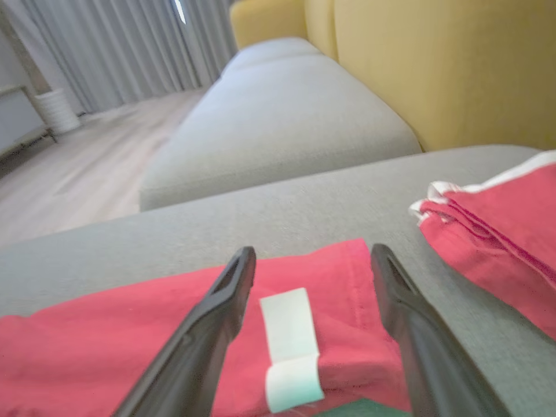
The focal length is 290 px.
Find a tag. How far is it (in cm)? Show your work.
Pixel: (288, 335)
Edge pixels: (269, 352), (317, 347)
Size in pixels = sqrt((317 - 269)^2 + (352 - 347)^2) = 48 px
Real size: about 2.4 cm
Depth = focal length * real size / size in pixels = 290 * 2.4 / 48 = 14.5 cm
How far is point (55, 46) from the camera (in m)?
2.846
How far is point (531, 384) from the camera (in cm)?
14.1
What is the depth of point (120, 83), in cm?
313.7
